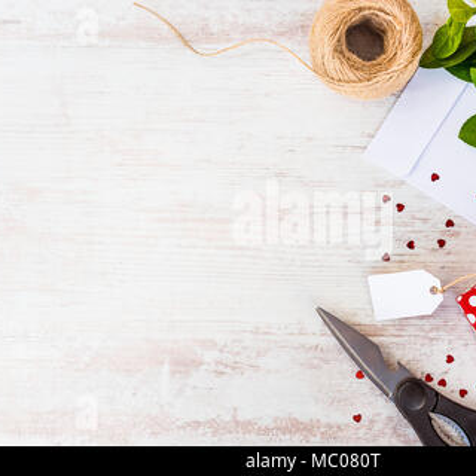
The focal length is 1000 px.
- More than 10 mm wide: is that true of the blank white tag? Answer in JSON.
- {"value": true}
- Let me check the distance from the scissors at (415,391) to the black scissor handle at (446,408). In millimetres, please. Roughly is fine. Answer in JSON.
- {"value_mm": 26}
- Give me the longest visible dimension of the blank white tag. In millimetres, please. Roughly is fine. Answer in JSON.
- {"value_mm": 53}
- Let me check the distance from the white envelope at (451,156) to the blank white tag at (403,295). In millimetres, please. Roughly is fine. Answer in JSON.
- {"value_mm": 109}
